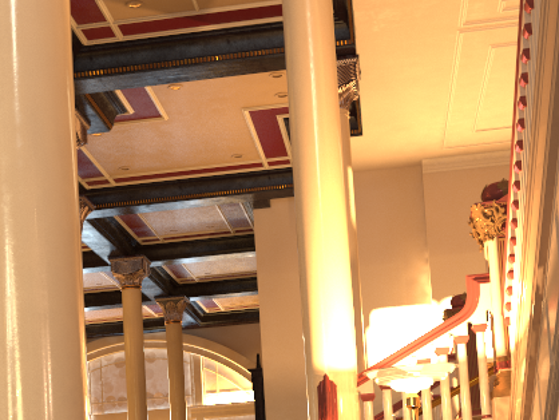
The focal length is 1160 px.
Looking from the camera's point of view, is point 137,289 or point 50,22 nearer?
point 50,22

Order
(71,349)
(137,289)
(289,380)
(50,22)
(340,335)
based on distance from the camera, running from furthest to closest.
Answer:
(137,289) > (289,380) > (340,335) > (50,22) > (71,349)

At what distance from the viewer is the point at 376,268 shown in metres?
17.9

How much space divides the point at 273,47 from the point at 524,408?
645 centimetres

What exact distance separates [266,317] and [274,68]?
5.97m

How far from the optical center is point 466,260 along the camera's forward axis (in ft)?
57.7

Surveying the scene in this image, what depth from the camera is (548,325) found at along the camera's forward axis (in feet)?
19.7

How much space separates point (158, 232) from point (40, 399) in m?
17.0

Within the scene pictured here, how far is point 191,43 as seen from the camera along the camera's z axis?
12539 mm

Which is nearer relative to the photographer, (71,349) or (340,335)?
(71,349)

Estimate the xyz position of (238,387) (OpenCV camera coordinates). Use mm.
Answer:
(-949, 4420, 28788)

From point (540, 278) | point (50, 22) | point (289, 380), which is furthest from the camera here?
point (289, 380)

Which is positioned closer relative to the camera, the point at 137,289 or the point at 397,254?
the point at 397,254

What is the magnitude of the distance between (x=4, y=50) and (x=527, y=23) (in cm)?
302

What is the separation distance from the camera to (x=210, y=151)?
1639cm

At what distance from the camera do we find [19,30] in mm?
3847

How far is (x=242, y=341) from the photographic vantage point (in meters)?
29.2

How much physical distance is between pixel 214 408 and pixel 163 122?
14.9 m

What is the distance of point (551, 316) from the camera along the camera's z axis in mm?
5827

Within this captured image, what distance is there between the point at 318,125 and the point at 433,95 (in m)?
7.42

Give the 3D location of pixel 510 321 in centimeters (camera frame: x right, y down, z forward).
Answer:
(150, 73, 756)

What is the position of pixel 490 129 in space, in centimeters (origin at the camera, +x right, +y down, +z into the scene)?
(293, -109, 1681)

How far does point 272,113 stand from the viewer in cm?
1508
